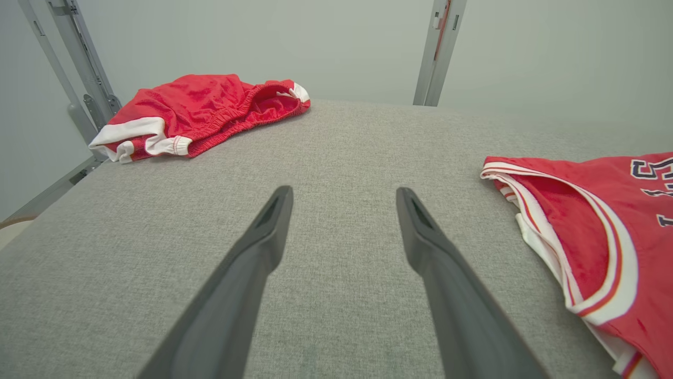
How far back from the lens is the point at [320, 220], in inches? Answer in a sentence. The point at [320, 220] appears at a camera distance of 9.1 in.
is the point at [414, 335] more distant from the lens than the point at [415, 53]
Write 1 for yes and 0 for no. 0
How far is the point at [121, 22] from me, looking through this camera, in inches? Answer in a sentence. The estimated depth of the point at [121, 22] from the camera is 27.5 in.
